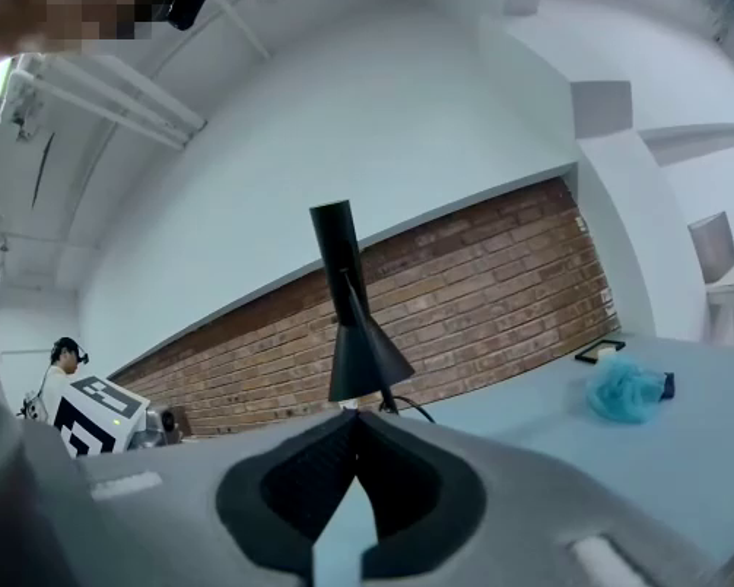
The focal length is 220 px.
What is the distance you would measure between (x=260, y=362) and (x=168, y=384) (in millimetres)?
1022

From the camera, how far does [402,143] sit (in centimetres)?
76.8

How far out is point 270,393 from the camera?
0.97 meters

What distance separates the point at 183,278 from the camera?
1.02m

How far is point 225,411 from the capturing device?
1.05 meters

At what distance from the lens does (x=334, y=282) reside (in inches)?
9.74

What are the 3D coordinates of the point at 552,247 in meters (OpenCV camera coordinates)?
(0.733, -0.187, 0.731)

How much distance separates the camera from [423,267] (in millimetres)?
848

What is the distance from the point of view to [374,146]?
794 mm

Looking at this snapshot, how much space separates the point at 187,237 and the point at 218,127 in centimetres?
76.1

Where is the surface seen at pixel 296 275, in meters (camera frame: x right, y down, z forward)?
(-0.285, -0.076, 0.868)

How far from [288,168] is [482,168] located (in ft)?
2.61

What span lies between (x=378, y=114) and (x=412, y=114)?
141mm

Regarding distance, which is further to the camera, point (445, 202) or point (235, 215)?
point (235, 215)

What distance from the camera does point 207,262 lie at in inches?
38.13

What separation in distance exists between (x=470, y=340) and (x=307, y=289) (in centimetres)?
70.9

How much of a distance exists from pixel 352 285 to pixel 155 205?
192.9 centimetres

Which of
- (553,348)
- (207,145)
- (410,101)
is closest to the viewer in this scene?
(553,348)

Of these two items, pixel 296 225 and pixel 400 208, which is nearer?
pixel 400 208

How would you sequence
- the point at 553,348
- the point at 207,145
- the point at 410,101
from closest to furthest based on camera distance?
1. the point at 553,348
2. the point at 410,101
3. the point at 207,145

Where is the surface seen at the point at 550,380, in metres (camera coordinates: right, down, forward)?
(0.609, 0.276, 0.583)

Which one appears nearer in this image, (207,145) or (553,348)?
(553,348)

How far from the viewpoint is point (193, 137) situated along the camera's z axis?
113.2 centimetres
